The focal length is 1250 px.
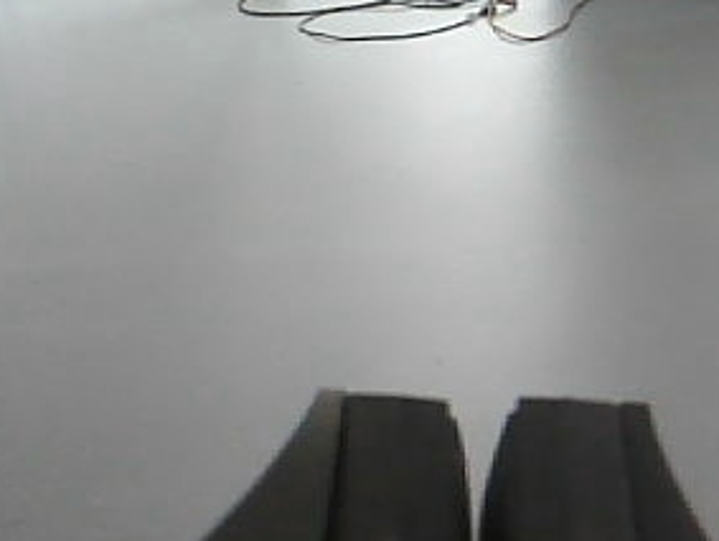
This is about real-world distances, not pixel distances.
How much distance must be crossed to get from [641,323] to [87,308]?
2.762 feet

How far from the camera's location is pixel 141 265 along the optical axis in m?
2.063

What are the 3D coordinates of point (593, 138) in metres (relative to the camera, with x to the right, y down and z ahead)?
(0.445, -0.251, 2.319)

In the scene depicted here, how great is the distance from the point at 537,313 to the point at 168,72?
1.371 m

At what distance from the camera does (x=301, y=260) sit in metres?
2.025

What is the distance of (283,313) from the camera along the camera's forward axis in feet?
6.190

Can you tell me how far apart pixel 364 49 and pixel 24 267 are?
1085mm

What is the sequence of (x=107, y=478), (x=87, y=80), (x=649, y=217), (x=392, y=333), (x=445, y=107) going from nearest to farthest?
(x=107, y=478) < (x=392, y=333) < (x=649, y=217) < (x=445, y=107) < (x=87, y=80)

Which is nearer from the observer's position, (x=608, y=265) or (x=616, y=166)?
(x=608, y=265)

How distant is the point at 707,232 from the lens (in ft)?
6.436

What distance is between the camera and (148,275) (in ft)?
6.672

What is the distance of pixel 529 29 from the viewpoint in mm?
2891

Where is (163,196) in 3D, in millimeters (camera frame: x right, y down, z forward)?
(-351, -135, 2280)

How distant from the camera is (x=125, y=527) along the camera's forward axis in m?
1.505

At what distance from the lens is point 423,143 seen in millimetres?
2385

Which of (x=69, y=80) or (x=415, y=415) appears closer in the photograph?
(x=415, y=415)

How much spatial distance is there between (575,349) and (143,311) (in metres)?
0.667

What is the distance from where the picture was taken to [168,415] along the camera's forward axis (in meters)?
1.687

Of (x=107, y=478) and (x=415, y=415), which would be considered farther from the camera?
(x=107, y=478)

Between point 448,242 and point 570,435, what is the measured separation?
1.914 metres

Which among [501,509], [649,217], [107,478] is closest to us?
[501,509]

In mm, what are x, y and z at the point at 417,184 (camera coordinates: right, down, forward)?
(108, -157, 2228)

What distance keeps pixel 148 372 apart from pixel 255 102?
39.23 inches
